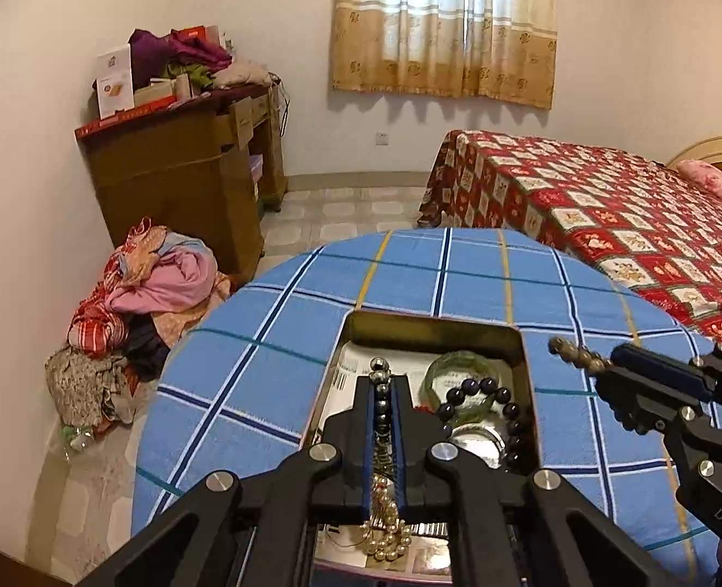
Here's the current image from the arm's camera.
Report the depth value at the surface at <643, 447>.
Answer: 7.4 inches.
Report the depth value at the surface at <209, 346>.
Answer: 11.4 inches.
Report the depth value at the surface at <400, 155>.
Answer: 83.5 inches.
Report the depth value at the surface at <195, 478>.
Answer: 7.4 inches.
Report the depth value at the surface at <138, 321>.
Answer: 36.2 inches.
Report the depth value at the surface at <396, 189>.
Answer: 86.9 inches.
